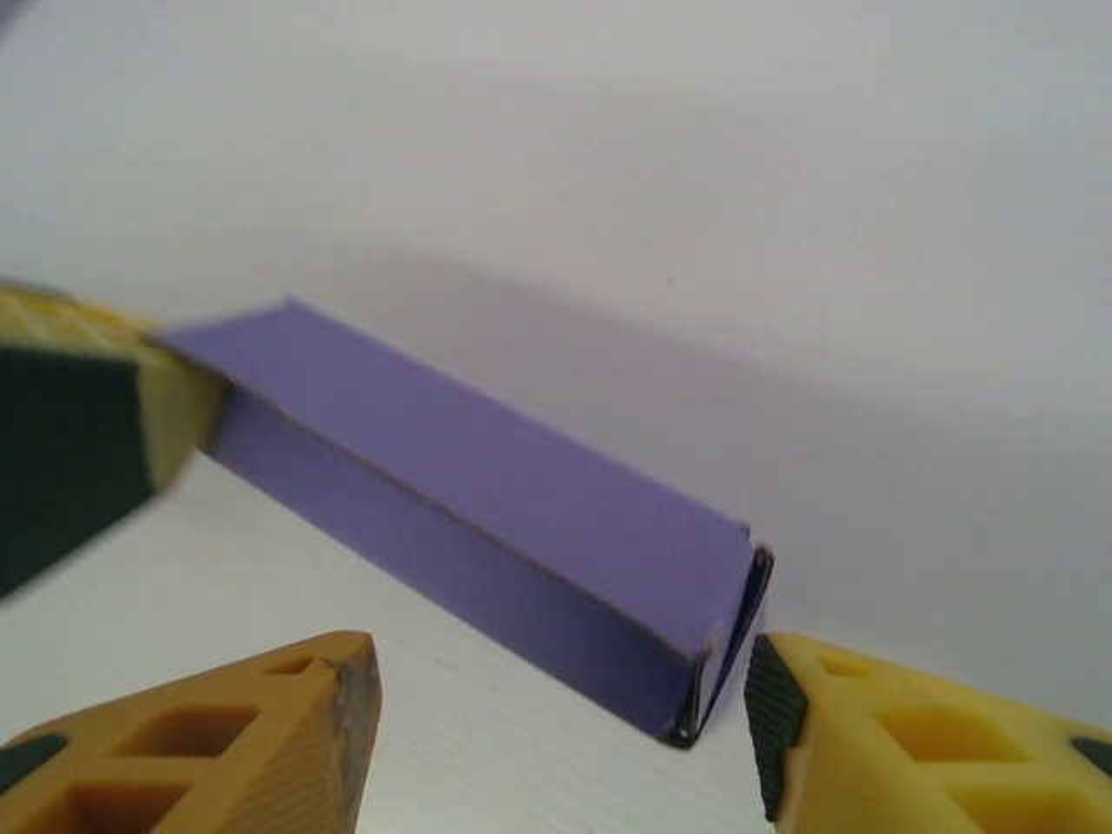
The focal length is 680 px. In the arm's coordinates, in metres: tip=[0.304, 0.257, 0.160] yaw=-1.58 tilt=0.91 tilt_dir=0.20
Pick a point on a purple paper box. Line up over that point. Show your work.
Purple paper box: pixel (622, 586)
Where the gripper would land: (632, 690)
Gap right in the image ≈ 0.004 m
Gap up in the image ≈ 0.017 m
Image right, in the arm's axes = (cos(yaw), sin(yaw)) = (cos(-1.58), sin(-1.58)) = (-0.009, -1.000)
Image up, in the arm's axes = (-sin(yaw), cos(yaw)) = (1.000, -0.009)
Move = gap right * image right + gap up * image up = 0.004 * (-0.009, -1.000) + 0.017 * (1.000, -0.009) = (0.017, -0.004) m
Goal = tip + move = (0.304, 0.257) + (0.017, -0.004) = (0.321, 0.253) m
Length of the move = sqrt(0.017^2 + (-0.004)^2) = 0.017 m
Lined up before the move (within 0.02 m)? 0.017 < 0.02, so yes
